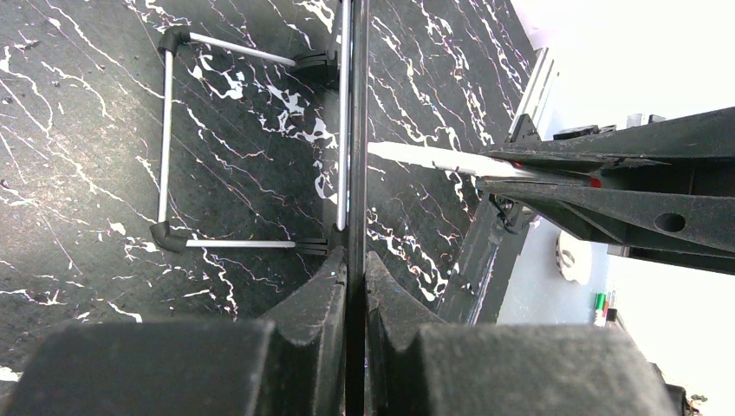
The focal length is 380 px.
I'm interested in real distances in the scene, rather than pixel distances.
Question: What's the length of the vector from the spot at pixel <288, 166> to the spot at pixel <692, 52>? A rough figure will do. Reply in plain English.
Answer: It comes to 723 mm.

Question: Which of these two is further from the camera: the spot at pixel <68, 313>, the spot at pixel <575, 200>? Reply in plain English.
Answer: The spot at pixel <68, 313> is deeper.

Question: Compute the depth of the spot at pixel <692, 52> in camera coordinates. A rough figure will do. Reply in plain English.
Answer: Around 619 mm.

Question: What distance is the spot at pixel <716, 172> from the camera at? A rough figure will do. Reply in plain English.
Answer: Somewhere near 158 mm.

